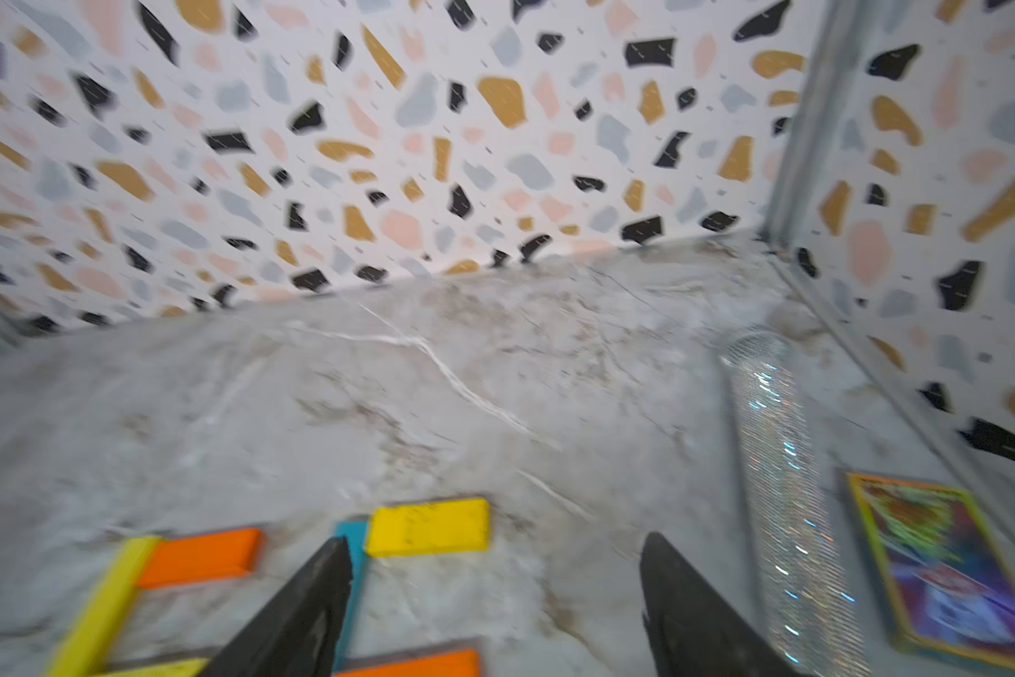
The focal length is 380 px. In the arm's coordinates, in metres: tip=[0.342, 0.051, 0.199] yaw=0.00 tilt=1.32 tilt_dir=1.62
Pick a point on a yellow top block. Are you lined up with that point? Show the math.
Yellow top block: at (428, 526)
Going straight down, the gripper lands: below the picture
Gap right in the picture ≈ -0.083 m
Gap up in the picture ≈ 0.087 m
Picture right, in the arm's axes = (cos(yaw), sin(yaw)) = (cos(0.00), sin(0.00)) = (1.000, 0.000)
Picture up, in the arm's axes = (-sin(yaw), cos(yaw)) = (0.000, 1.000)
Move = gap right × picture right + gap up × picture up = -0.083 × (1.000, 0.000) + 0.087 × (0.000, 1.000) = (-0.083, 0.087) m
Goal = tip + move = (0.342, 0.051) + (-0.083, 0.087) = (0.259, 0.138) m
Distance to move = √((-0.083)² + 0.087²) = 0.120 m
Lined up (within 0.02 m)? 0.120 ≥ 0.02, so no
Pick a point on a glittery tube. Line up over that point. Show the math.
Glittery tube: at (783, 469)
Going straight down, the gripper lands: below the picture
Gap right in the picture ≈ 0.157 m
Gap up in the picture ≈ 0.094 m
Picture right, in the arm's axes = (cos(yaw), sin(yaw)) = (cos(0.00), sin(0.00)) = (1.000, 0.000)
Picture up, in the arm's axes = (-sin(yaw), cos(yaw)) = (0.000, 1.000)
Move = gap right × picture right + gap up × picture up = 0.157 × (1.000, 0.000) + 0.094 × (0.000, 1.000) = (0.157, 0.094) m
Goal = tip + move = (0.342, 0.051) + (0.157, 0.094) = (0.499, 0.145) m
Distance to move = √(0.157² + 0.094²) = 0.183 m
Lined up already (within 0.02 m)? 0.183 ≥ 0.02, so no
